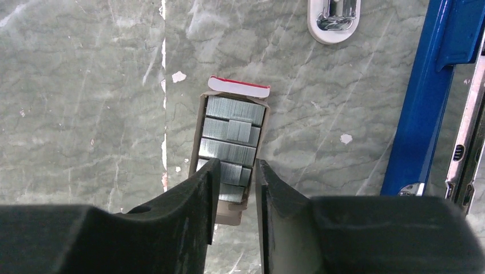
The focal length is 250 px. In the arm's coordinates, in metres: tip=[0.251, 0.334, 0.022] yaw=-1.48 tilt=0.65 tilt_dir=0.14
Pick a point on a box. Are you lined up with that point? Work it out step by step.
Box: at (227, 88)
Spot straight below the gripper: (238, 163)
Offset right in the picture ≈ -0.005 m
Offset up in the picture ≈ 0.047 m
Picture right, in the arm's axes = (cos(yaw), sin(yaw)) = (cos(-1.48), sin(-1.48)) = (0.091, -0.996)
Picture up, in the arm's axes = (-sin(yaw), cos(yaw)) = (0.996, 0.091)
Move = offset right × picture right + offset up × picture up = -0.005 × (0.091, -0.996) + 0.047 × (0.996, 0.091) = (0.046, 0.009) m
Goal = tip + move = (0.251, 0.334) + (0.046, 0.009) = (0.297, 0.343) m
Length of the move = √(0.046² + 0.009²) = 0.047 m
Lined up (within 0.02 m)? 0.047 ≥ 0.02, so no
